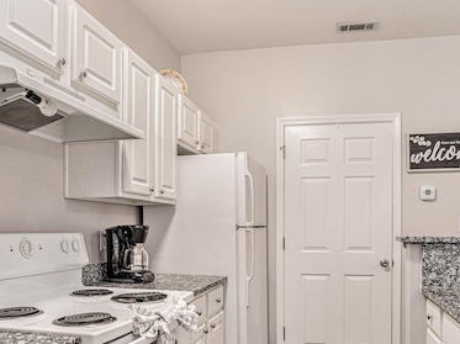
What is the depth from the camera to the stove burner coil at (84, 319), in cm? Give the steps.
Opposite edges: (52, 322), (115, 316)
Actual span parallel to the image plane ~ 21.0 cm
Apparent span = sqrt((115 - 52)**2 + (322 - 316)**2) = 63 px
Focal length ~ 400 px
Distance = focal length * actual span / apparent span = 400 * 21.0 / 63 = 133.3 cm
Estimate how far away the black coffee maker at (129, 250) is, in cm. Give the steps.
Opposite edges: (130, 224), (130, 282)
Actual span parallel to the image plane ~ 33.7 cm
Apparent span = 282 - 224 = 58 px
Distance = focal length * actual span / apparent span = 400 * 33.7 / 58 = 232.4 cm
